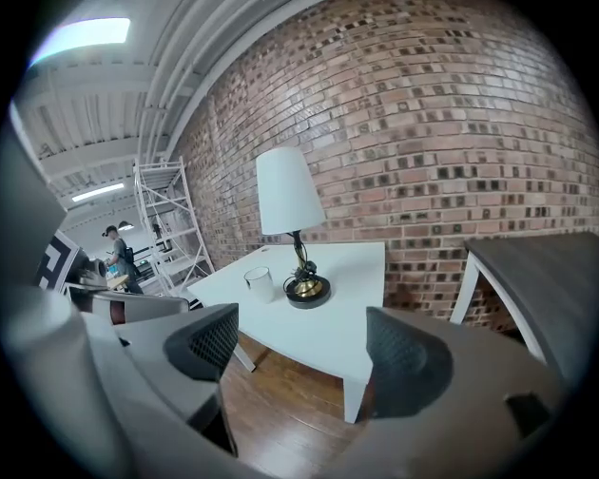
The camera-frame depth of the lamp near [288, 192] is 27 cm.
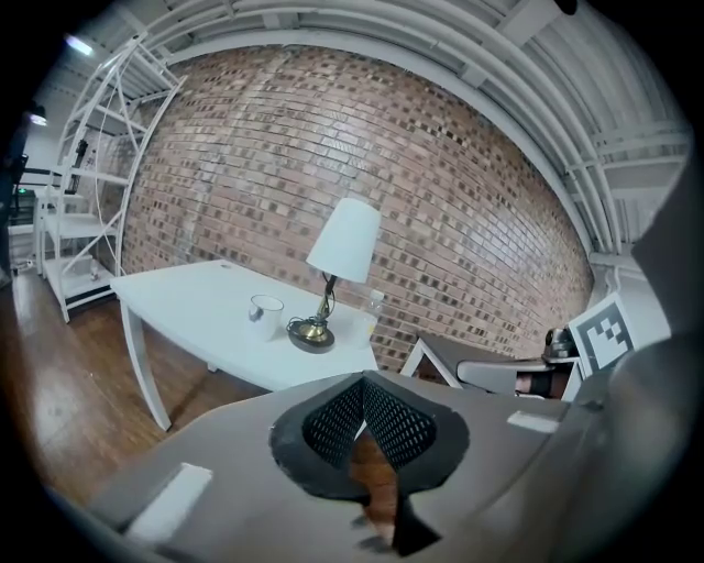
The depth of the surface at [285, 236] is 78 cm.
